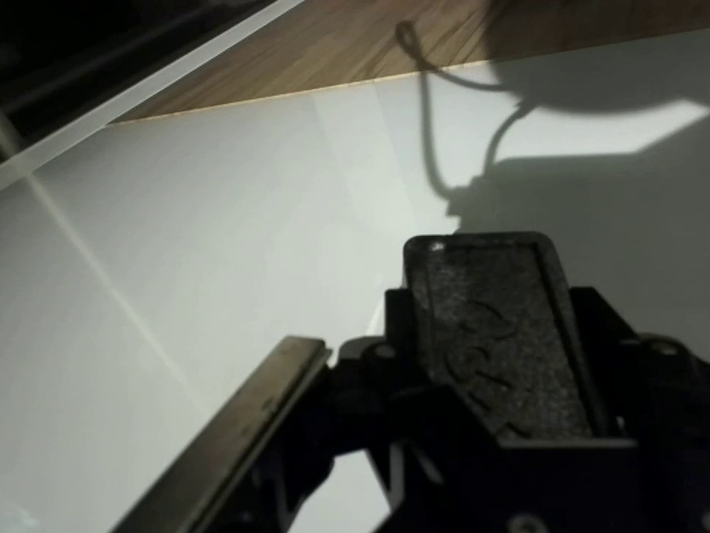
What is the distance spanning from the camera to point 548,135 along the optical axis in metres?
0.369

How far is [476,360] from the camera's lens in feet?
0.461

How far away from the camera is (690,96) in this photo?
336mm

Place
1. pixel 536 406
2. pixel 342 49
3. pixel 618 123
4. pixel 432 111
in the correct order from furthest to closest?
pixel 342 49 → pixel 432 111 → pixel 618 123 → pixel 536 406

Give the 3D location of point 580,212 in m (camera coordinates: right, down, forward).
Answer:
(0.131, -0.031, 0.307)

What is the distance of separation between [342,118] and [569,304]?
409 millimetres

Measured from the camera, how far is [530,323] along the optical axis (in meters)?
0.144

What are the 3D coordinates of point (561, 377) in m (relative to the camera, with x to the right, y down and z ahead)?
(0.052, 0.028, 0.132)

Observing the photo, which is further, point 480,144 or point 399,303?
point 480,144

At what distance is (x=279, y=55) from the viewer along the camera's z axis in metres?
0.738

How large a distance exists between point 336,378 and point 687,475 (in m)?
0.070

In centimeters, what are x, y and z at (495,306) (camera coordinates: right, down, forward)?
(3.9, 1.1, 14.9)

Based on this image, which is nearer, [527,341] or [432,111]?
[527,341]

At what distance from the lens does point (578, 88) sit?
0.393 metres

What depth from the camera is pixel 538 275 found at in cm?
15.4

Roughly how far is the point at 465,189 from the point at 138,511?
1.042 feet

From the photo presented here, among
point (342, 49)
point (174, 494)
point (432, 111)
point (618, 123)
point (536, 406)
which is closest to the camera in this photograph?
point (174, 494)

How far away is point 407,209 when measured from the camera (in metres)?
0.380

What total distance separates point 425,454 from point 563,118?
347mm

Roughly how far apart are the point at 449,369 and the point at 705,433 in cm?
6.4

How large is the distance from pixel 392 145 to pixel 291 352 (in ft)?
1.146

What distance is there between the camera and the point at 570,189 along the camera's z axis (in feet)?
1.061
